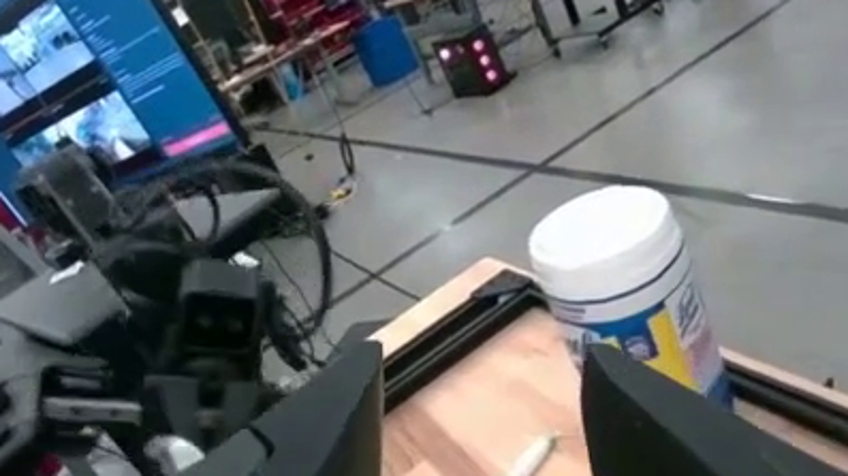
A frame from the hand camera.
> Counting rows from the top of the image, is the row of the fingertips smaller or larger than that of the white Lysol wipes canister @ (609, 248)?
Larger
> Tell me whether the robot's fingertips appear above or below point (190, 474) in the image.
Above
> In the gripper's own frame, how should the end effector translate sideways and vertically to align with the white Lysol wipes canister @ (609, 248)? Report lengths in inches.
Right by 4.7 inches / down by 4.2 inches
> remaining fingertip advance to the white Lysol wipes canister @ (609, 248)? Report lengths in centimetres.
About 34.7 centimetres
